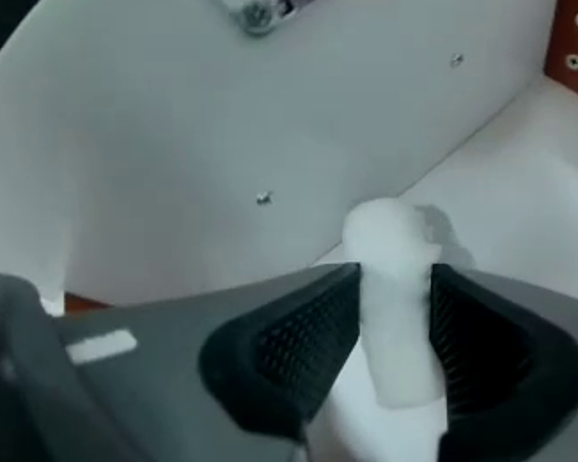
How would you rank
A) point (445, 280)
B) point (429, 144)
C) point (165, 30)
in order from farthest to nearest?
point (429, 144), point (445, 280), point (165, 30)

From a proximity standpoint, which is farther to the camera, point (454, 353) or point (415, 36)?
point (454, 353)

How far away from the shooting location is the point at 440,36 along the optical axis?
62mm

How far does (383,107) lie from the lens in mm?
80

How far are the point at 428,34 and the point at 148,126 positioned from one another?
0.277ft

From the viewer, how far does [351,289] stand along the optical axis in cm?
10.8

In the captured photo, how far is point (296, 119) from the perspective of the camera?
0.243 feet

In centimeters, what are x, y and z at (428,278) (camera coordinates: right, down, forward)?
(5.1, 2.1, 9.8)

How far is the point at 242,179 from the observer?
8.5 centimetres

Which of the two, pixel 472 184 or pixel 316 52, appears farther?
pixel 472 184

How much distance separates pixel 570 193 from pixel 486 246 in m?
0.053

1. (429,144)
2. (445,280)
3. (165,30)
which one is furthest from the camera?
(429,144)

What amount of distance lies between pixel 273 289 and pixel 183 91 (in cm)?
6.1

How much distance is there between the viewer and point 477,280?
75mm

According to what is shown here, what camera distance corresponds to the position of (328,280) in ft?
0.323

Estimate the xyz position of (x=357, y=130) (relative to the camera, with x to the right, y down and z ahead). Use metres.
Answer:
(0.022, -0.033, 0.084)

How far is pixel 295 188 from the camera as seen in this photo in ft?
0.316

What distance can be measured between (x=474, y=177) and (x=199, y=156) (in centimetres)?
12.3

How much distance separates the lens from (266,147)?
0.258 feet

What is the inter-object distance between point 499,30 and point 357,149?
0.263ft

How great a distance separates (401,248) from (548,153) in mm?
98

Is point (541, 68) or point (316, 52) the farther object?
point (541, 68)

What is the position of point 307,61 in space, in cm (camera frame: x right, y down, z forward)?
(0.2, -4.2, 6.0)
